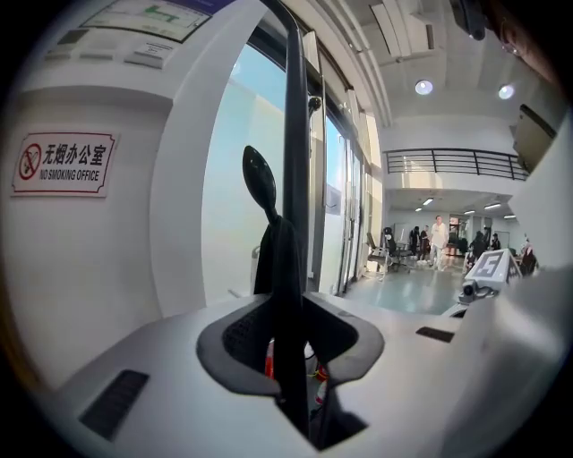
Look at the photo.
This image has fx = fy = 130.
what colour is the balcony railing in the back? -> black
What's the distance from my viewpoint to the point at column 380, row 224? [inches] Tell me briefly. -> Somewhere near 113.3 in.
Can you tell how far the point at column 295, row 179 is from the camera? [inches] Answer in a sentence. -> The camera is 4.5 in from the point at column 295, row 179.
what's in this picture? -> A fisheye view of a bright indoor space with a black gripper in front, a sign on the left wall, tall windows, and people in the background under a railed balcony.
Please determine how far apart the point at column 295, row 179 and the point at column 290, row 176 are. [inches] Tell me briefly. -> The distance is about 0.2 in.
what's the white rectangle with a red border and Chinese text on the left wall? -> a no smoking sign
